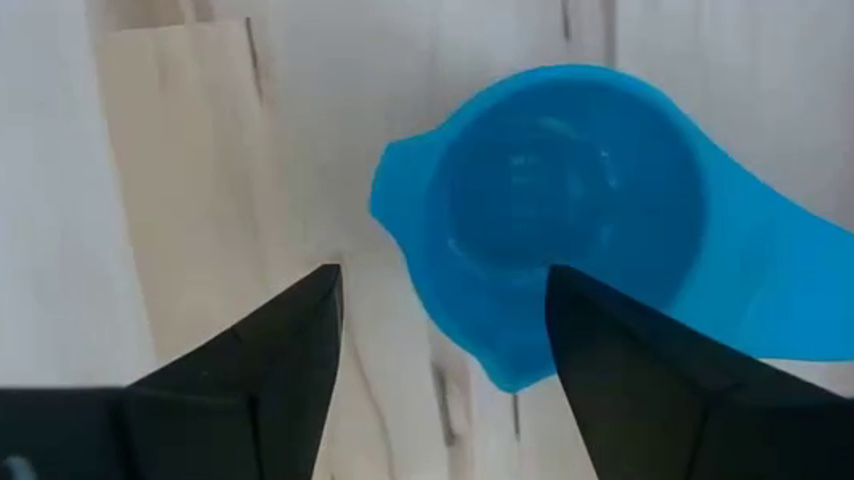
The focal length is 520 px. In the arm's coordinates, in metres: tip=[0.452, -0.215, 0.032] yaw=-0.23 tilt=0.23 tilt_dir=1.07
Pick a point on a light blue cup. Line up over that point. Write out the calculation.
Light blue cup: pixel (567, 213)
Spot straight below the gripper: (446, 283)
Error right in the image: about 0.036 m
Error up in the image: about 0.012 m
Image right, in the arm's axes = (cos(yaw), sin(yaw)) = (cos(-0.23), sin(-0.23)) = (0.974, -0.228)
Image up, in the arm's axes = (-sin(yaw), cos(yaw)) = (0.228, 0.974)
Move = error right * image right + error up * image up = 0.036 * (0.974, -0.228) + 0.012 * (0.228, 0.974) = (0.038, 0.003) m
Target = tip + move = (0.452, -0.215) + (0.038, 0.003) = (0.490, -0.212) m
Length of the move = sqrt(0.038^2 + 0.003^2) = 0.038 m
Lined up before moving (within 0.02 m)? 0.038 >= 0.02, so no
